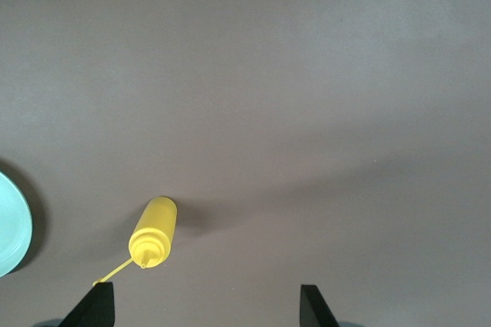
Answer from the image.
### How far to the left or right of where the gripper is pointing is the yellow squeeze bottle @ (x=151, y=239)?
76 mm to the left

### Distance of the yellow squeeze bottle @ (x=151, y=239) from the lens?
approximately 355 mm

